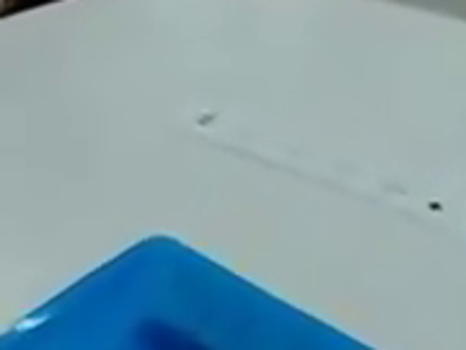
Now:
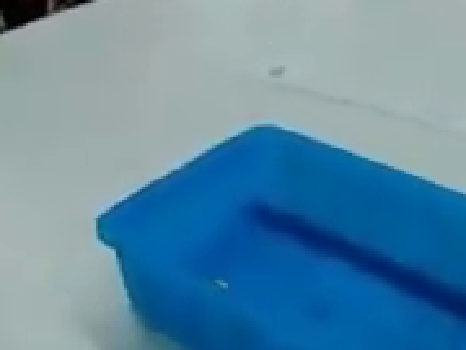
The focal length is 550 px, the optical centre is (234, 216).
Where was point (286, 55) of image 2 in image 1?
[222, 96]
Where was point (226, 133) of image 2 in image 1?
[138, 207]
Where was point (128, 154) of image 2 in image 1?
[23, 230]
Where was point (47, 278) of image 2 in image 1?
out of view
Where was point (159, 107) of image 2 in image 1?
[68, 164]
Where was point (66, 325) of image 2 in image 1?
out of view
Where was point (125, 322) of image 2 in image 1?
out of view
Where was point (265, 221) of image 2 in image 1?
out of view
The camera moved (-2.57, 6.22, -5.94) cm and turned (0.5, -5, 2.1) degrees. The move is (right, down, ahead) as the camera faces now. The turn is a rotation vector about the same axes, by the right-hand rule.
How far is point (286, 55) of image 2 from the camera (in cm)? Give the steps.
Same point in image 1: (222, 96)
Lens distortion: too large to triangulate
Estimated depth ≈ 55.8 cm
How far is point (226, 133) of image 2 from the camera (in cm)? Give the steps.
Same point in image 1: (138, 207)
Lens distortion: small
With the camera's turn undone = (138, 207) rotated by (-0.5, 5, -2.1) degrees = (187, 214)
Parallax in y = 214 − 133 = 81 px
Pixels from centre = 214 − 216 = -2 px
Depth = (focal length × move down − pixels from centre × move ahead) / parallax = (550 × 6.22 − (-2) × (-5.94)) / 81 = (3421 − 11.88) / 81 = 3409.12 / 81 = 42.1 cm
